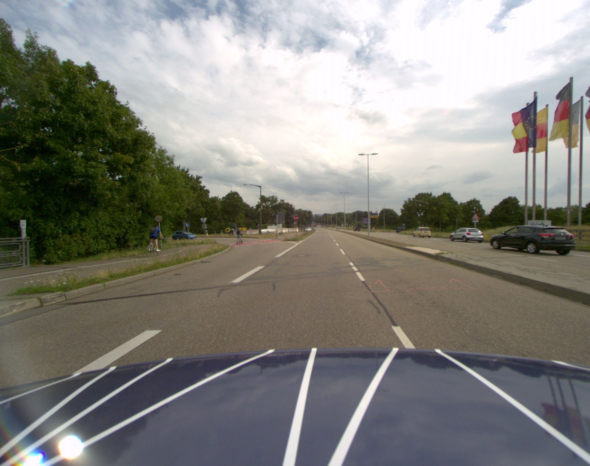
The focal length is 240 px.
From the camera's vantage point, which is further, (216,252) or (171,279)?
(216,252)

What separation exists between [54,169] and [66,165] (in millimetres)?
368

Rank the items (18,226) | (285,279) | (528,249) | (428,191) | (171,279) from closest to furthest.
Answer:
(285,279) < (171,279) < (18,226) < (528,249) < (428,191)

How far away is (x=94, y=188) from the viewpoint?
33.1 feet

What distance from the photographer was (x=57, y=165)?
916cm

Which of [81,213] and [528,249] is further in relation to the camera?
[528,249]

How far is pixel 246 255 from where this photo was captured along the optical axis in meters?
15.7

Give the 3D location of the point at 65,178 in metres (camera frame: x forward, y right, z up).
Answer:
(9.54, -8.36, 2.01)

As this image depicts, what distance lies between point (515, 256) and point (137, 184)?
63.0 feet

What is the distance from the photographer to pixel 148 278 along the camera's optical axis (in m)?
8.69

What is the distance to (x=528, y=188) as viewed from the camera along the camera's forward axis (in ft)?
109

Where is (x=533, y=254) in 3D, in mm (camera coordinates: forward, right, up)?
(11027, 11894, -1064)

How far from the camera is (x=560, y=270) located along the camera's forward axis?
6.90m

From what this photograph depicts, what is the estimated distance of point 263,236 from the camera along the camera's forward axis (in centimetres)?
3664

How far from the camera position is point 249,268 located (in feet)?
34.5

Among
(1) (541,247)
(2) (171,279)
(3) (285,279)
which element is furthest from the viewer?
(1) (541,247)

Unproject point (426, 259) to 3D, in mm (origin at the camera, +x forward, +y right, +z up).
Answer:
(9151, 5255, -1057)

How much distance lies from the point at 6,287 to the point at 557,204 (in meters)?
106

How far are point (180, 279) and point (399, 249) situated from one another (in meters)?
10.9

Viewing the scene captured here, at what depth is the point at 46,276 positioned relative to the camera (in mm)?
8303

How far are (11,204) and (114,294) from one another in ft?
21.0

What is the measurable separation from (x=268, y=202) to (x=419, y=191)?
47.9 meters

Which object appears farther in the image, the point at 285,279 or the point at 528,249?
the point at 528,249
